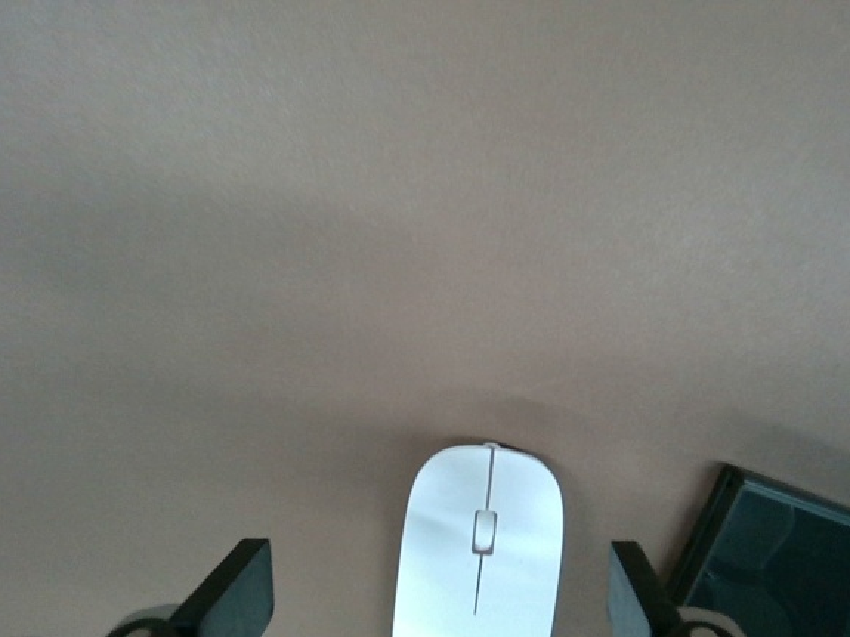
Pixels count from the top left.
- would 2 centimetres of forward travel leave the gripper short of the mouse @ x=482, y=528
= yes
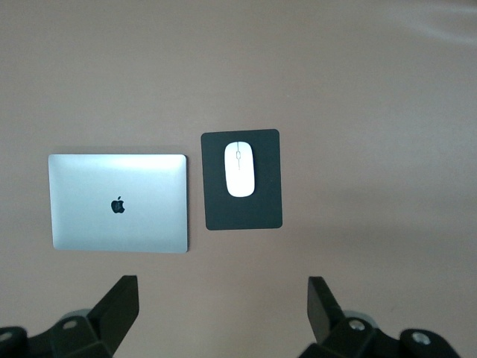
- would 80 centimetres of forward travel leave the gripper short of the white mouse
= no
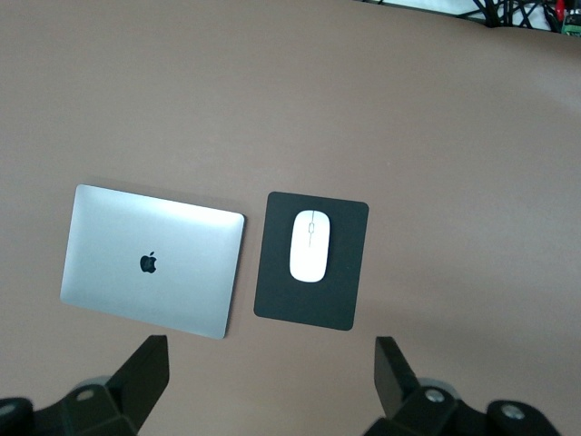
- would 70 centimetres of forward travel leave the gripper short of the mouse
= no
